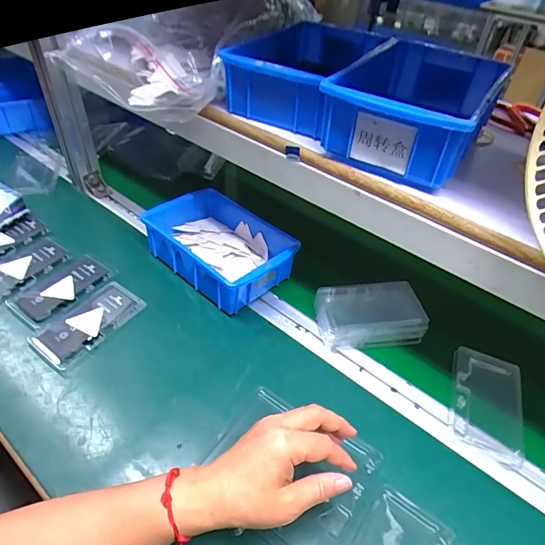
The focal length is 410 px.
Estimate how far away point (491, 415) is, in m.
0.460
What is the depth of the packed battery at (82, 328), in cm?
51.7
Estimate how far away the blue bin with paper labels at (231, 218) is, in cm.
59.6
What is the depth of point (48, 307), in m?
0.550
